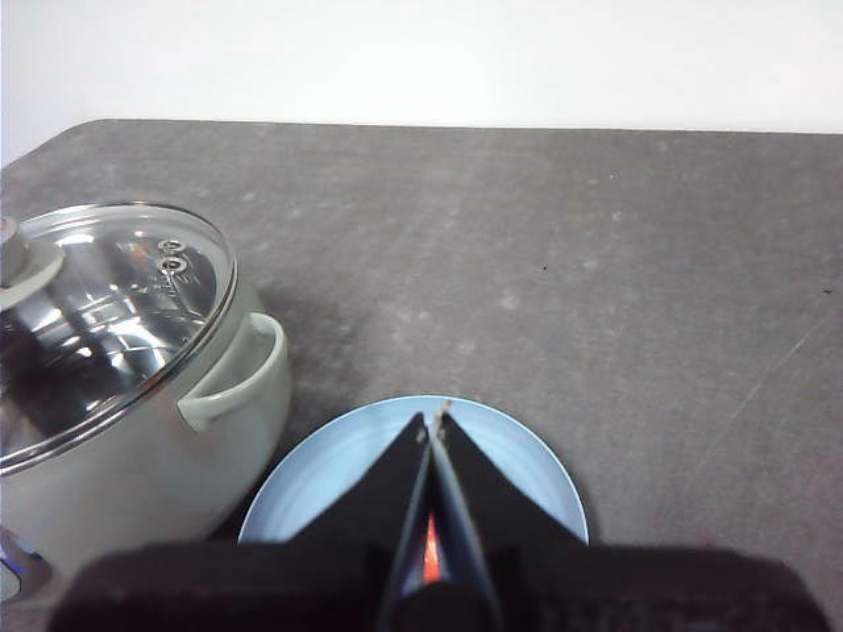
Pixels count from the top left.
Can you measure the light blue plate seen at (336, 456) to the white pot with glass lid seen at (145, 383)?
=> 0.148 m
